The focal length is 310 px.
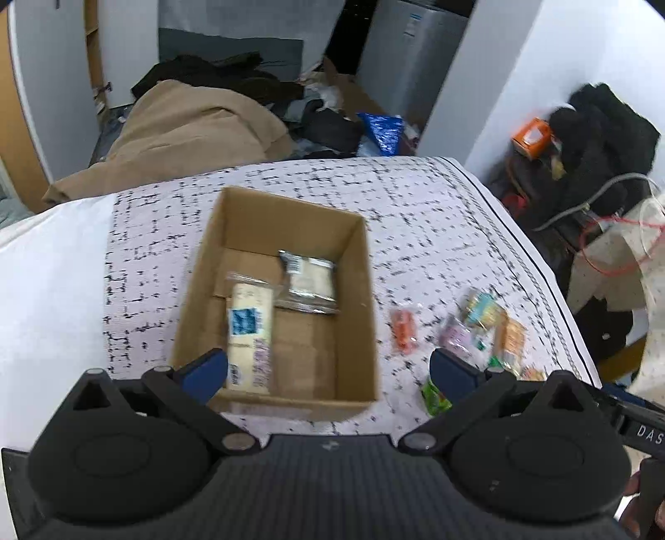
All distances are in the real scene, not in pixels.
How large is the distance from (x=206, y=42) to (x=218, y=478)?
1895 millimetres

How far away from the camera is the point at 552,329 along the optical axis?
1.309ft

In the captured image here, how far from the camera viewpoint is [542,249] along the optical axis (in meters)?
0.813

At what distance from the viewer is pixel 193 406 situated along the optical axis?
0.070 m

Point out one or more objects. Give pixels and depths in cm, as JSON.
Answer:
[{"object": "printed woven cloth", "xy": [415, 200], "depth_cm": 50.1}, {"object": "box", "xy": [353, 290], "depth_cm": 30.7}]

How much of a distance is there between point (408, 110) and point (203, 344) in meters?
1.403

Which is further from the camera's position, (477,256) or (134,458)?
(477,256)

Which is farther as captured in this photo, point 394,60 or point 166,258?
point 394,60

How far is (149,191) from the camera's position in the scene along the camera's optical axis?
409 millimetres

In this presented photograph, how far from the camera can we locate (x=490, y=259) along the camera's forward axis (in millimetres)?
459

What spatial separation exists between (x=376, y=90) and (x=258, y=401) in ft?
5.174

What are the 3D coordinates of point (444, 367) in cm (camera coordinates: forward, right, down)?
(12.0, 4.9, 3.9)

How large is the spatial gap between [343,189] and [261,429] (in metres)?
0.370

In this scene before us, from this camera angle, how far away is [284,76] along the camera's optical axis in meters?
1.544

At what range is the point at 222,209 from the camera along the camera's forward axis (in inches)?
11.72

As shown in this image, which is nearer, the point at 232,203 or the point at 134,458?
the point at 134,458

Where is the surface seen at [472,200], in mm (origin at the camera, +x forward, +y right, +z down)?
(533, 277, -143)

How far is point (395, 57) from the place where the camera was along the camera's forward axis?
45.31 inches
